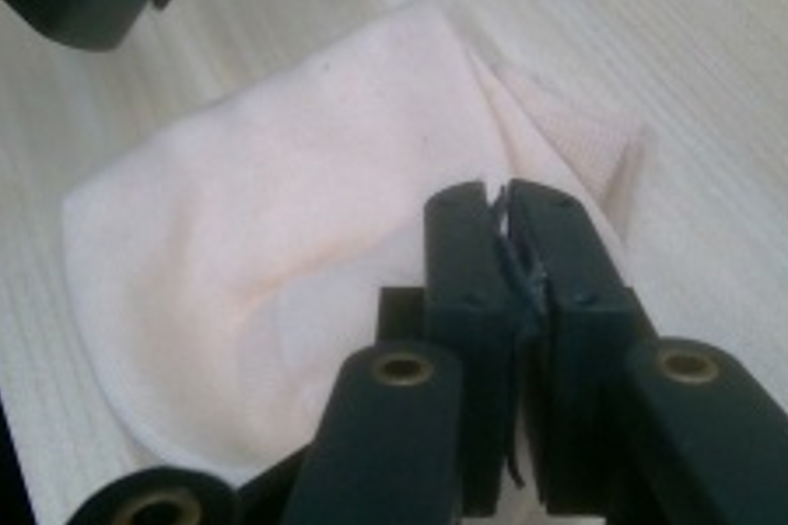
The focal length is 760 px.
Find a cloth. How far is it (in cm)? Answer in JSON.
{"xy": [243, 232], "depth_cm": 14.0}
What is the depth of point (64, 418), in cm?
14.6
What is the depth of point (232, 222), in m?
0.142
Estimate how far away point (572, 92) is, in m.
0.161
